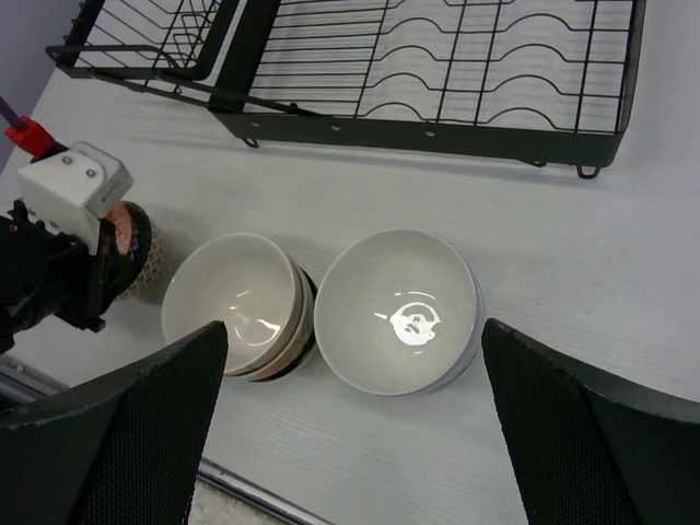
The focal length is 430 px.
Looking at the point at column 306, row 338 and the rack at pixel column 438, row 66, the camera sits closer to the point at column 306, row 338.
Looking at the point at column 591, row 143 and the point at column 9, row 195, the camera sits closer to the point at column 591, row 143.
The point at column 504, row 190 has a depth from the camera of 405 millimeters.
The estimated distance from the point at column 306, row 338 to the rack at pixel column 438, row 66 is 319 millimeters.
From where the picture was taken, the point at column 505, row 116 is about 420 millimeters away.
